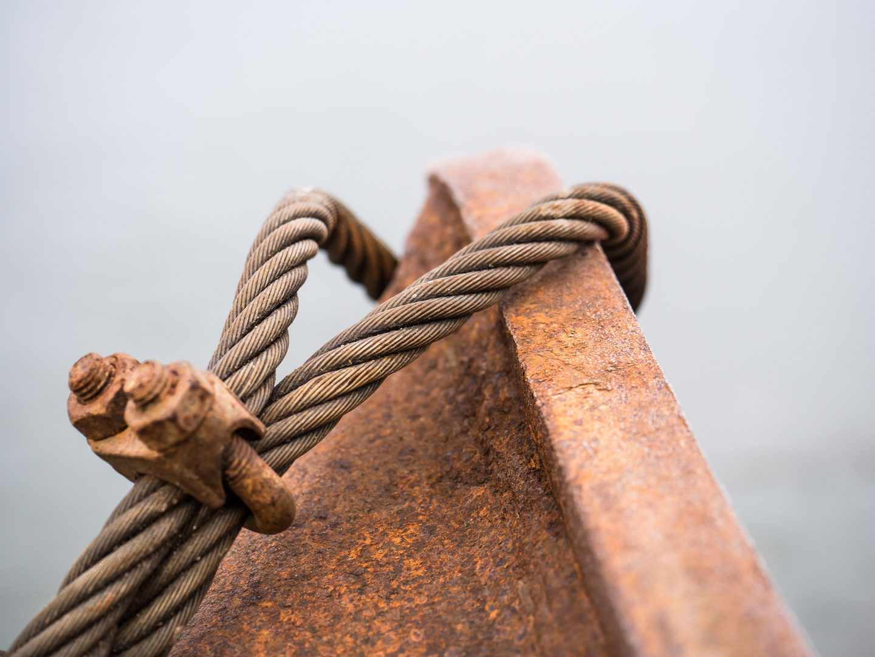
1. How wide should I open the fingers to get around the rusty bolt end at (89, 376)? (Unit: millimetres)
13 millimetres.
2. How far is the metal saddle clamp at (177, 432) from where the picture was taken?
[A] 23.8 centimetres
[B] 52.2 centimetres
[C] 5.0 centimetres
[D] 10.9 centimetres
A
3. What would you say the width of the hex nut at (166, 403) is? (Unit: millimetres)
22 millimetres.
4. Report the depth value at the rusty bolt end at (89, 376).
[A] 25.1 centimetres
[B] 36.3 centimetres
A
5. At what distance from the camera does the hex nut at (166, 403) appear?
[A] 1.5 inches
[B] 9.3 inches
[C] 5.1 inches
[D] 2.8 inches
B
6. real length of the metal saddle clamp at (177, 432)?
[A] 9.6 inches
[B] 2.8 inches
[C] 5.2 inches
B
